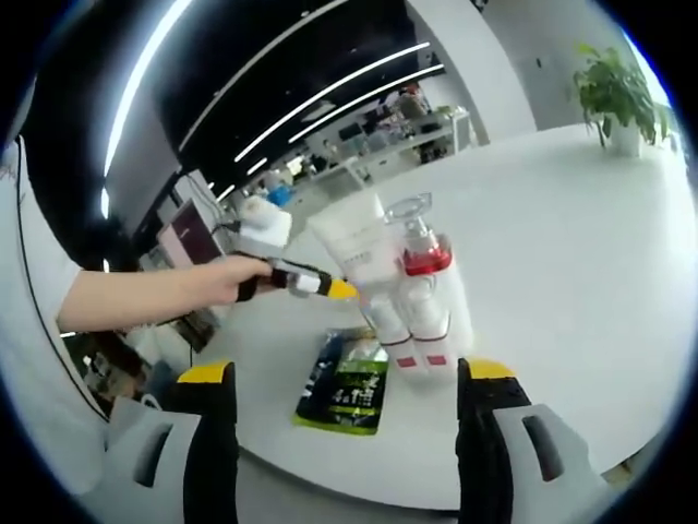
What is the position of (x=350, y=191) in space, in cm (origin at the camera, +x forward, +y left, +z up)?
(213.9, -4.6, 67.6)

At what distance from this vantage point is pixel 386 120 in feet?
12.503

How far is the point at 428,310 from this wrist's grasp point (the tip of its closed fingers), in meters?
0.055

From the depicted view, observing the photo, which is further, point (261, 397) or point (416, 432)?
point (261, 397)

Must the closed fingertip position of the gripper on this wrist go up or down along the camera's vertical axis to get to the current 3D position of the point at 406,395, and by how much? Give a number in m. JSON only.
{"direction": "down", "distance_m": 0.081}

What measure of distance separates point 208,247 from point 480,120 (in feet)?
9.245

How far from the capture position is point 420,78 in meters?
3.404

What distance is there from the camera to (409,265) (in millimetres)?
170

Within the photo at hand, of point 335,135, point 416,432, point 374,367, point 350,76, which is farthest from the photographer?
point 335,135

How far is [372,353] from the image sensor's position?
276 millimetres

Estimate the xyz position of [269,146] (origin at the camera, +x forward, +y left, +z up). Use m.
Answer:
(4.188, 1.574, 2.397)

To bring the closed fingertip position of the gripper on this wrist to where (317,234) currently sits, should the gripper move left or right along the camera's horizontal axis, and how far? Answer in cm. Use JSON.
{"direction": "left", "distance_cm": 3.4}

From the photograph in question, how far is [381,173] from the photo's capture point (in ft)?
7.777

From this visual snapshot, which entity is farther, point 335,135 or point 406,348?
point 335,135

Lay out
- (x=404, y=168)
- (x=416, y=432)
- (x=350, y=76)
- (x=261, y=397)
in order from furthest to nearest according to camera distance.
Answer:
(x=350, y=76)
(x=404, y=168)
(x=261, y=397)
(x=416, y=432)

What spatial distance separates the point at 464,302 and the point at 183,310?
1.016 feet

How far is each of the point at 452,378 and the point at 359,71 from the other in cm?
486.2

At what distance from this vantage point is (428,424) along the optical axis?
164 millimetres

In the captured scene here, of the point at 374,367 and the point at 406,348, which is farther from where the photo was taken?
the point at 374,367

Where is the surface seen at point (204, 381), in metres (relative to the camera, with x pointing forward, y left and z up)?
(0.076, 0.061, -0.051)

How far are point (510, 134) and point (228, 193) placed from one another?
517.7 centimetres

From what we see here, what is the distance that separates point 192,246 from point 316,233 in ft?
2.422

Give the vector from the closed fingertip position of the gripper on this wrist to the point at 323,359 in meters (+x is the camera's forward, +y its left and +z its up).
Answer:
(0.180, 0.043, -0.083)

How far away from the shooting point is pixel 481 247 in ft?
1.082

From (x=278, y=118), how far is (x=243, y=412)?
15.786ft

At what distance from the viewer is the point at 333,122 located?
4001 mm

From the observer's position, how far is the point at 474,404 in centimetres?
6.2
